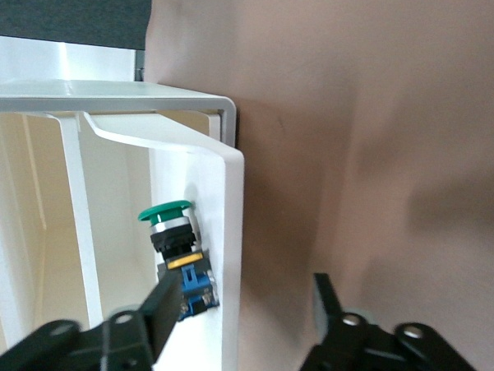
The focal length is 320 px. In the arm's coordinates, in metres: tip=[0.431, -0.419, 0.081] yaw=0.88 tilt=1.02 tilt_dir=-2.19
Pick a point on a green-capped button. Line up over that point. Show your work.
Green-capped button: at (168, 211)
Where the gripper would land: (362, 258)
Offset right in the picture ≈ -0.090 m
Offset up in the picture ≈ 0.030 m
Picture right, in the arm's axes = (cos(yaw), sin(yaw)) = (cos(0.88), sin(0.88)) = (0.637, 0.771)
Picture up, in the arm's axes = (-sin(yaw), cos(yaw)) = (-0.771, 0.637)
Move = offset right * picture right + offset up * picture up = -0.090 * (0.637, 0.771) + 0.030 * (-0.771, 0.637) = (-0.080, -0.050) m
Target = tip + move = (0.431, -0.419) + (-0.080, -0.050) = (0.351, -0.469) m
Distance to move = sqrt((-0.080)^2 + (-0.050)^2) = 0.094 m
Lined up before the move (within 0.02 m)? 0.094 >= 0.02, so no
